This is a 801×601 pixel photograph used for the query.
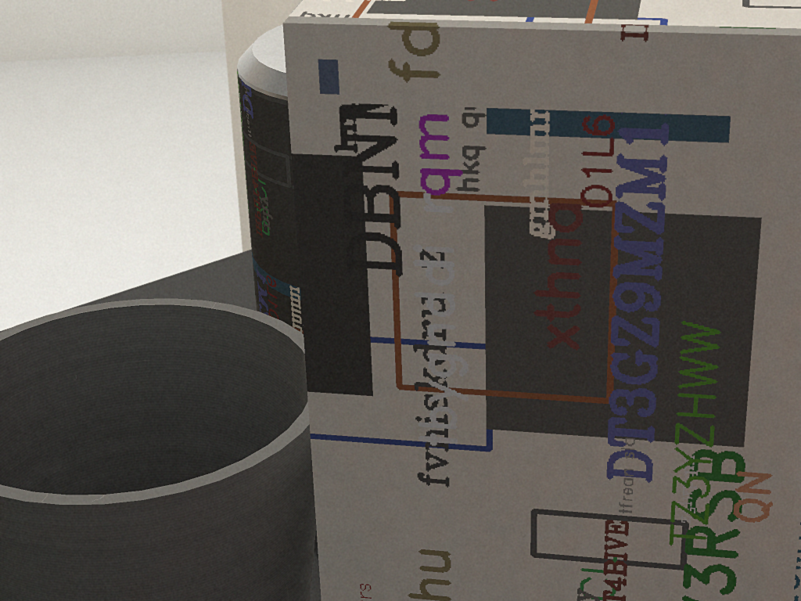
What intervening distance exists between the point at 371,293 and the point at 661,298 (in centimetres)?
4.6

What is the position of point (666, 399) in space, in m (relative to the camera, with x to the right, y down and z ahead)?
(0.042, 0.016, 0.251)

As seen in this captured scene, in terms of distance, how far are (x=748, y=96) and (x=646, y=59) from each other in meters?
0.015

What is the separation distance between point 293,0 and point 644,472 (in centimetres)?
191.4

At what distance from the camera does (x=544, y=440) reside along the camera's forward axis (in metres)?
0.258

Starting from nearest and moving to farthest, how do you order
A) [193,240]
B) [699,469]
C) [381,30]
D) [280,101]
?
[381,30], [699,469], [280,101], [193,240]

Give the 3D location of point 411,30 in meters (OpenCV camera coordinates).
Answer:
(0.002, -0.040, 0.231)

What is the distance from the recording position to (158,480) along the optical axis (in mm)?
348

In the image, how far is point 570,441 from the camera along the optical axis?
258mm

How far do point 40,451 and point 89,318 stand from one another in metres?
0.030

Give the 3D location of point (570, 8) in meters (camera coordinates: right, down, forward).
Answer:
(0.025, -0.043, 0.234)

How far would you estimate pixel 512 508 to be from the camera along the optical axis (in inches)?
10.45

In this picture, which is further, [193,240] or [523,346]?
[193,240]

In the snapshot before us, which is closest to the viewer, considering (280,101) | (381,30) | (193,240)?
(381,30)

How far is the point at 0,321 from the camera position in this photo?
7.879ft

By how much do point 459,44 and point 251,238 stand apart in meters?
0.187

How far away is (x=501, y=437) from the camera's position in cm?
26.0

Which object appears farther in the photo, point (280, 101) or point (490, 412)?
point (280, 101)

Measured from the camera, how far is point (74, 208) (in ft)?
9.139

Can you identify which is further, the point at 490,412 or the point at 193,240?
the point at 193,240

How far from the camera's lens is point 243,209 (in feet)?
7.886

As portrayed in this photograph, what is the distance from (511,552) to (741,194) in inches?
2.98

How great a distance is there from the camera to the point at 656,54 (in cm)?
22.6
